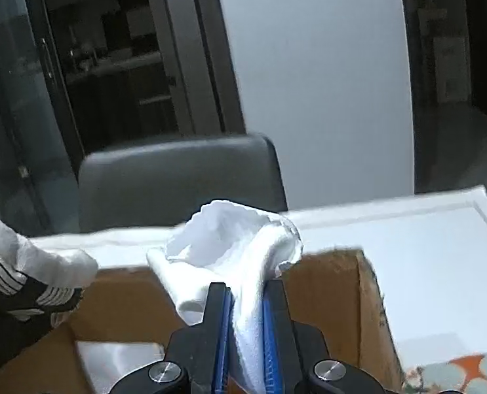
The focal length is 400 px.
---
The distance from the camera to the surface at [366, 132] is 1350 mm.
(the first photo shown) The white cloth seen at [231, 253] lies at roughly 145 mm from the camera.
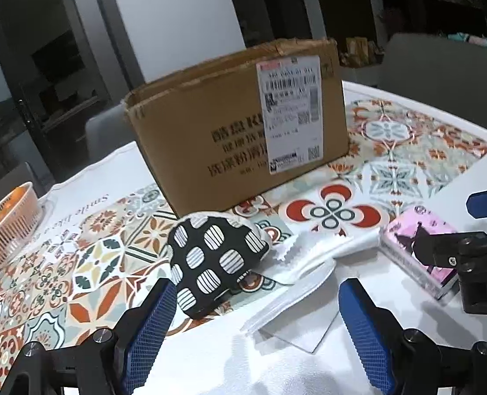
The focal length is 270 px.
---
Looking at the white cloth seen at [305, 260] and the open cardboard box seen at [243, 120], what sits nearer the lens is the white cloth.
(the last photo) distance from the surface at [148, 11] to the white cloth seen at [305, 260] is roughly 1473 mm
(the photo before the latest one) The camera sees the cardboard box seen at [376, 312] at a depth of 191 mm.
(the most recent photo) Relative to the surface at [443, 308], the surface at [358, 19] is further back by 2005 mm.
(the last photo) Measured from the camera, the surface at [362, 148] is 341 mm away.
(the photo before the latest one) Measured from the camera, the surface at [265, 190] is 605 mm away.
